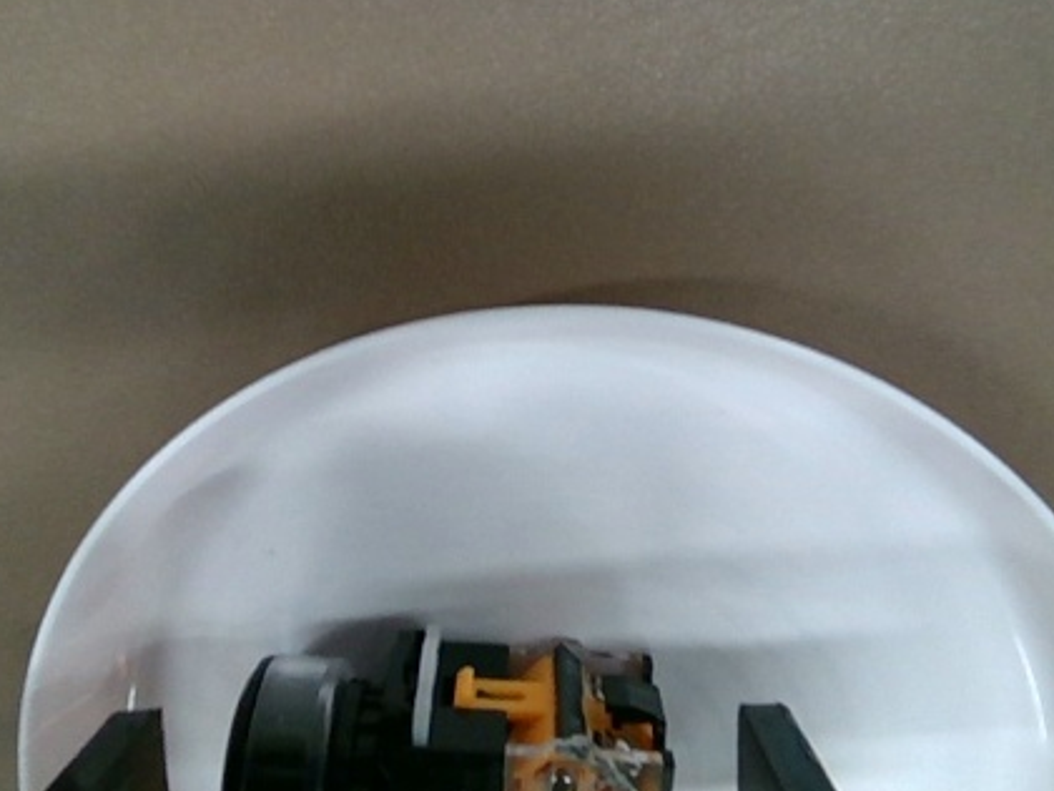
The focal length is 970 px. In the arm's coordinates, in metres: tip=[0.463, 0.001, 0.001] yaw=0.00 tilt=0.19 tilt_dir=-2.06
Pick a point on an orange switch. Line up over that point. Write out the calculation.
Orange switch: pixel (457, 782)
Going straight down, the gripper lands at: (450, 724)
Error right in the picture ≈ 0.004 m
Error up in the picture ≈ 0.005 m, ignoring height (the point only appears below the landing spot because of the viewpoint)
Picture right, in the arm's axes = (cos(yaw), sin(yaw)) = (cos(0.00), sin(0.00)) = (1.000, 0.000)
Picture up, in the arm's axes = (-sin(yaw), cos(yaw)) = (0.000, 1.000)
Move = error right × picture right + error up × picture up = 0.004 × (1.000, 0.000) + 0.005 × (0.000, 1.000) = (0.004, 0.005) m
New position = tip + move = (0.463, 0.001) + (0.004, 0.005) = (0.467, 0.006) m
Length of the move = √(0.004² + 0.005²) = 0.006 m
Lined up already (within 0.02 m)? 0.006 < 0.02, so yes
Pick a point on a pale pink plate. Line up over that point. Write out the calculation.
Pale pink plate: pixel (585, 392)
Going straight down, the gripper lands at: (450, 724)
Error right in the picture ≈ 0.022 m
Error up in the picture ≈ 0.058 m
Picture right, in the arm's axes = (cos(yaw), sin(yaw)) = (cos(0.00), sin(0.00)) = (1.000, 0.000)
Picture up, in the arm's axes = (-sin(yaw), cos(yaw)) = (0.000, 1.000)
Move = error right × picture right + error up × picture up = 0.022 × (1.000, 0.000) + 0.058 × (0.000, 1.000) = (0.022, 0.058) m
New position = tip + move = (0.463, 0.001) + (0.022, 0.058) = (0.485, 0.059) m
Length of the move = √(0.022² + 0.058²) = 0.062 m
Lined up already (within 0.02 m)? 0.062 ≥ 0.02, so no
